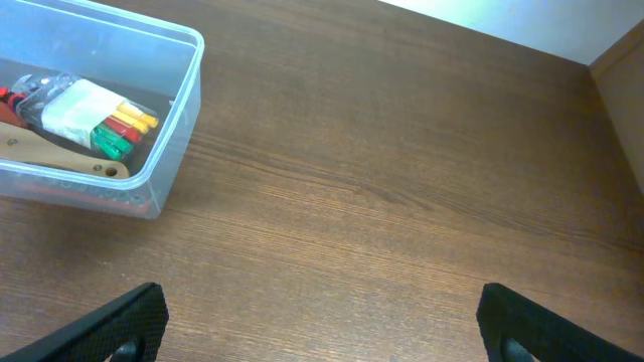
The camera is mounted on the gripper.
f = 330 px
Please report the distance between the lens and pixel (547, 96).
593 mm
Please report the distance between the lens and pixel (40, 327).
269 mm
Please report the distance between the lens and pixel (179, 347).
284 mm
Please report the distance between the lens and pixel (126, 96).
394 mm
Please report the distance between the lens and pixel (611, 224).
472 mm
Please report the distance between the lens and pixel (160, 40).
339 mm
How far into the scene is pixel (96, 87), counting from the camera?
350 mm
how far away is pixel (160, 40) from pixel (96, 87)
89 mm
